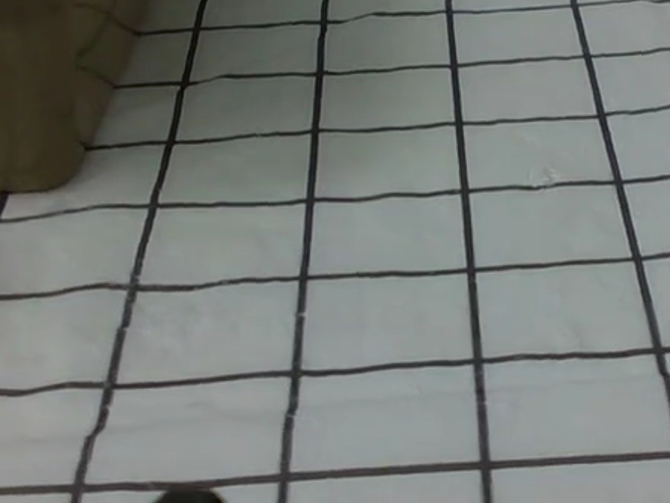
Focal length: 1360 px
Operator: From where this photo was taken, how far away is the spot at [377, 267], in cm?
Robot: 39.0 centimetres
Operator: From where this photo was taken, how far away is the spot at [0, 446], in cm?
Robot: 34.6 centimetres
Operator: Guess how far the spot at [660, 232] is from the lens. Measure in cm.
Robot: 39.0 centimetres
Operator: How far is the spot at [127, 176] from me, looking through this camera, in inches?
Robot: 17.4 inches
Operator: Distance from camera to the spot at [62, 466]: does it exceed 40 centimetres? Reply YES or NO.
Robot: NO
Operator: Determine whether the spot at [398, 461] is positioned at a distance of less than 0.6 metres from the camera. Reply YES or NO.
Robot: YES
